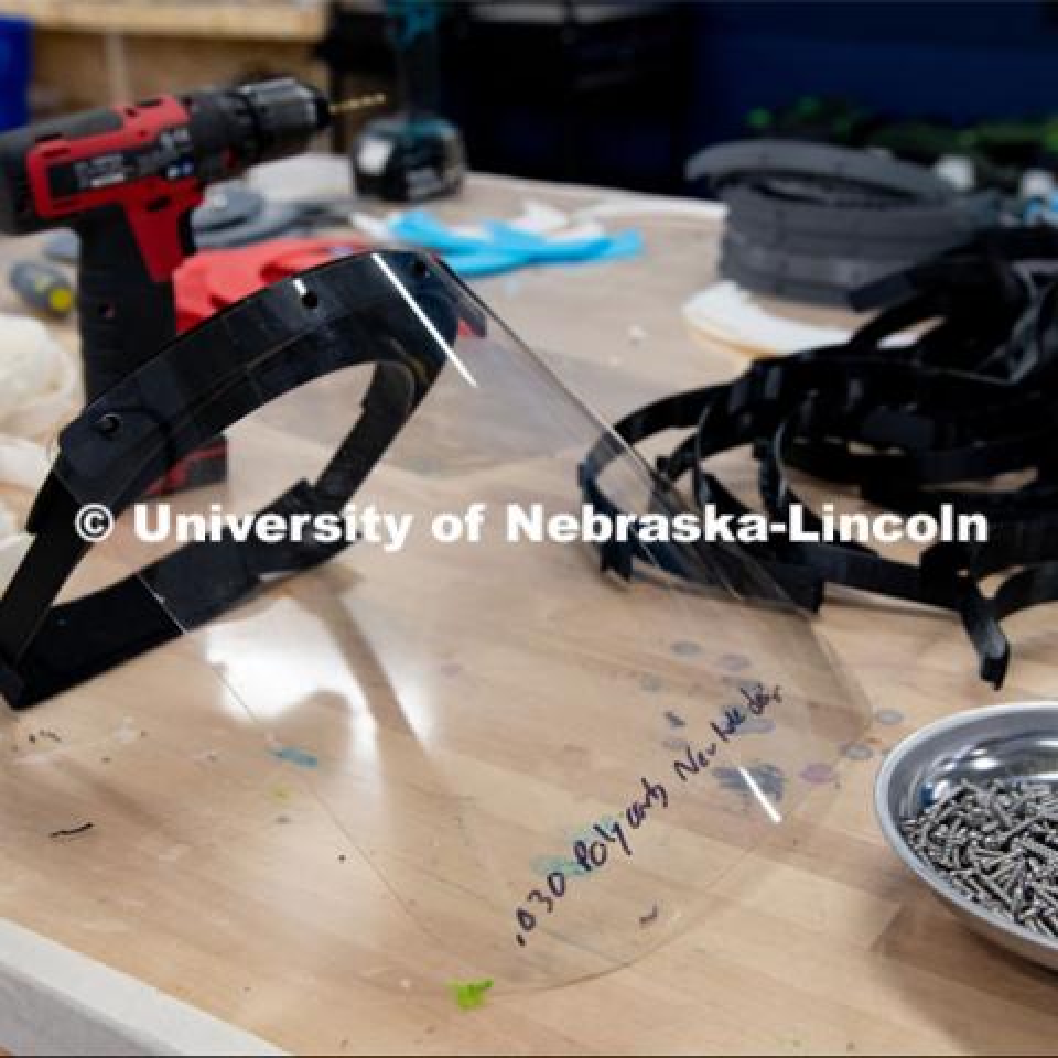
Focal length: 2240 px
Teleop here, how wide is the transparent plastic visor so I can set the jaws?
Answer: Approx. 10.2 inches.
